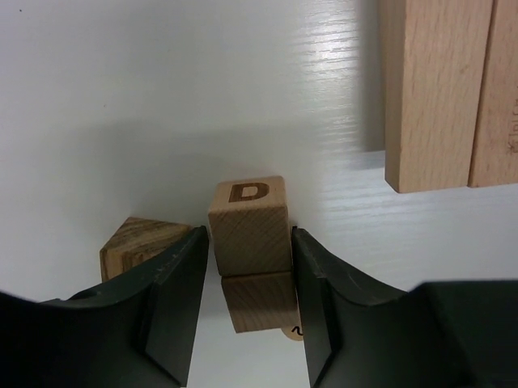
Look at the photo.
With y growing downward, would a filter keeping objects whose y is smaller than the y of the block seen at <247, 212> keep the tower?
Answer: yes
Scanning the photo from its right edge to its left, does the centre come before or after the tower?
Answer: after
Splitting the photo into two halves along a vertical line through the gripper, is the tower found in the right or left part?
Answer: right
